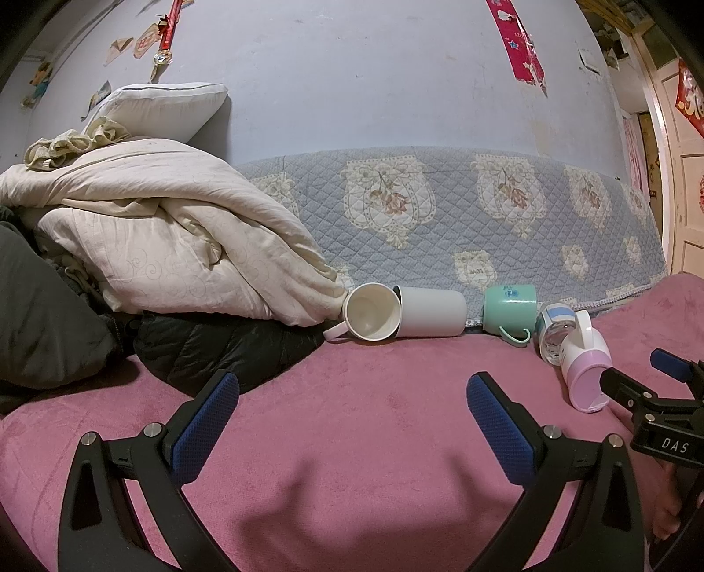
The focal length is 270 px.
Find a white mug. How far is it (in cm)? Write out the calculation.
Position in the image: (372, 306)
Edge pixels: (361, 338), (362, 284)
Size in pixels = √((362 − 361)² + (338 − 284)²) = 54 px
True size ≈ 7.7 cm
Distance from the camera = focal length × true size ÷ size in pixels = 270 × 7.7 ÷ 54 = 38.5 cm
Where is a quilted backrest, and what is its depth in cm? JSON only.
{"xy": [467, 221], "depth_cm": 51.6}
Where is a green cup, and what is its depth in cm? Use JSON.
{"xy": [509, 306], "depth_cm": 36.7}
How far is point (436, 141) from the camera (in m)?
0.572
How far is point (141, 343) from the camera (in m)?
0.246
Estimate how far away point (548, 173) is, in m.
0.487
